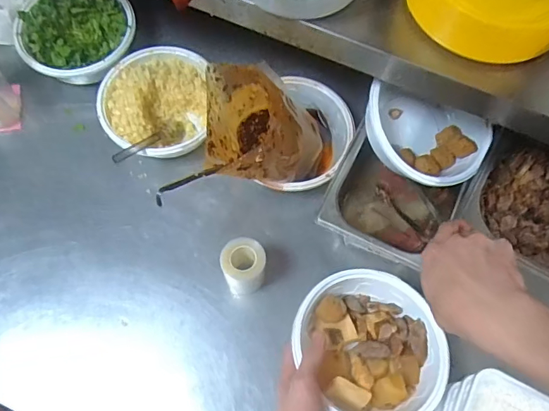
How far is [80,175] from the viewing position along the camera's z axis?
0.695 m

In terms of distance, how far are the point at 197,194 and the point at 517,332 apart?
0.459 m

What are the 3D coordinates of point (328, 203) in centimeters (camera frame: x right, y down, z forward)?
(6.6, -0.2, 57.1)

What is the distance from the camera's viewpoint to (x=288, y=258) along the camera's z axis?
2.114 ft

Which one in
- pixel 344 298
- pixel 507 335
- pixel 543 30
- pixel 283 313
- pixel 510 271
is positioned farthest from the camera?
pixel 283 313

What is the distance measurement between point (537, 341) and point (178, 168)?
0.524 metres

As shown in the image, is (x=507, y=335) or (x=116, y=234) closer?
(x=507, y=335)

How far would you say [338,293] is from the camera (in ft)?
1.822

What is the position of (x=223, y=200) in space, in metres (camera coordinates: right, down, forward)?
(-0.073, -0.007, 0.677)

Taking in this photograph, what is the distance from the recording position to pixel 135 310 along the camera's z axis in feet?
2.026

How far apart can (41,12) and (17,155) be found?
22.0 centimetres

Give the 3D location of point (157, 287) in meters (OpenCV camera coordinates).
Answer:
(-0.155, 0.109, 0.626)

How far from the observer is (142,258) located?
642mm

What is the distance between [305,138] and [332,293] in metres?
0.211

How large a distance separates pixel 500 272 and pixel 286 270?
31.6 centimetres

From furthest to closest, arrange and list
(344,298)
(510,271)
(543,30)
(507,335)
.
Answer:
(344,298)
(543,30)
(510,271)
(507,335)

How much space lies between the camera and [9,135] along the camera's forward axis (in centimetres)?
72.5

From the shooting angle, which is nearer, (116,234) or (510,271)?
(510,271)

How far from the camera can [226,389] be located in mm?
581

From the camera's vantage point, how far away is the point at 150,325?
610 mm

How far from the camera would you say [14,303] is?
0.623 m

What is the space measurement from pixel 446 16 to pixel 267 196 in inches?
12.86

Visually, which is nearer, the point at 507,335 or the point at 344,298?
the point at 507,335
